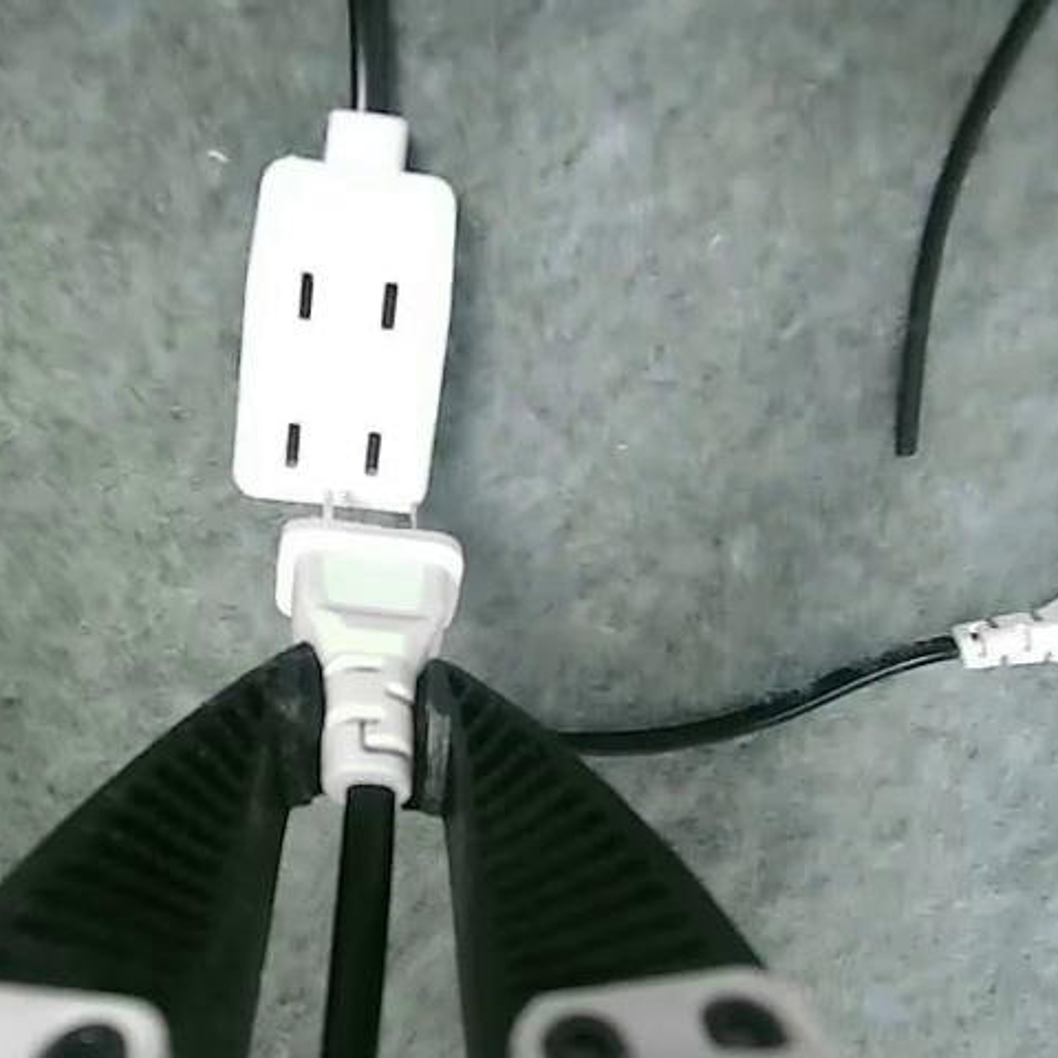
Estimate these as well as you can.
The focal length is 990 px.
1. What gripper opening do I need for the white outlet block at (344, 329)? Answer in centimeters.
I'd put it at 2.9 cm.
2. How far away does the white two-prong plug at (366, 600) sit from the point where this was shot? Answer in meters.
About 0.136 m.
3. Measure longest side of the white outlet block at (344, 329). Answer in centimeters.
5.6 cm end to end.
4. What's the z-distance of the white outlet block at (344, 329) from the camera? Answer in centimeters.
14.2 cm from the camera.
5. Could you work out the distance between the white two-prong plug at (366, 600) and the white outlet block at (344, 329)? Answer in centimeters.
Around 3.9 cm.
